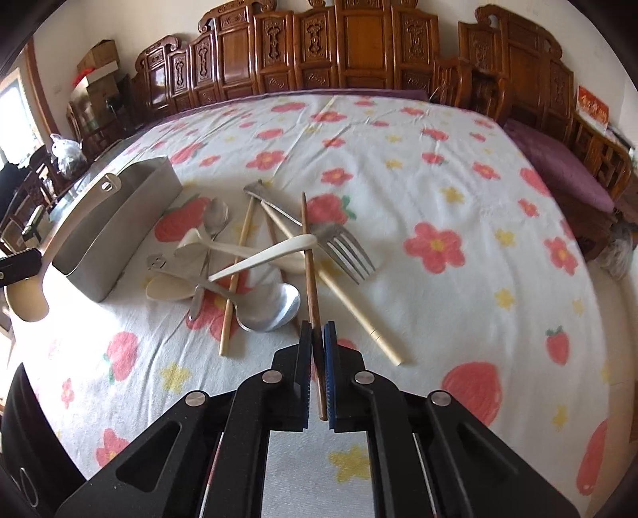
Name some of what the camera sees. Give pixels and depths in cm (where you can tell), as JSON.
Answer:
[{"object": "white spoon handle", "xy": [263, 259]}, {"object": "metal fork", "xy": [343, 247], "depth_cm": 18.5}, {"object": "dark wooden chopstick", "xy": [309, 271]}]

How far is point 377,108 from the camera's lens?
0.418 m

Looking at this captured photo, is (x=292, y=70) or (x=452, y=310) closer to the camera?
(x=452, y=310)

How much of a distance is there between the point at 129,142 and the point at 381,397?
3.451ft

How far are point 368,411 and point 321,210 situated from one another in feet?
0.635

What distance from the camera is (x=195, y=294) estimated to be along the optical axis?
18.1 centimetres

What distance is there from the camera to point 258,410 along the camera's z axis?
0.063 meters

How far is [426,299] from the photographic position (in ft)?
0.544

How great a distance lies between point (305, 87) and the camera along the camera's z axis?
99.7 centimetres

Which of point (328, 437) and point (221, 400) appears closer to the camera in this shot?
point (221, 400)

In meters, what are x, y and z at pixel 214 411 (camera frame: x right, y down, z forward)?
(-0.034, 0.047, 0.066)

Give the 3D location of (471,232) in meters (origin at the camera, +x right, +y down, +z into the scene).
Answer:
(0.147, -0.035, 0.199)

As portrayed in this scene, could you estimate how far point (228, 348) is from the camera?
159 mm

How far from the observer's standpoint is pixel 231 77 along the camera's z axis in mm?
1015

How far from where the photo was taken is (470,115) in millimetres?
407

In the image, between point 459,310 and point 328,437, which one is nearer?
point 328,437

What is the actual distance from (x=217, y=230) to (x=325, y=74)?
3.771ft

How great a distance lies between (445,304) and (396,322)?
1.64 inches
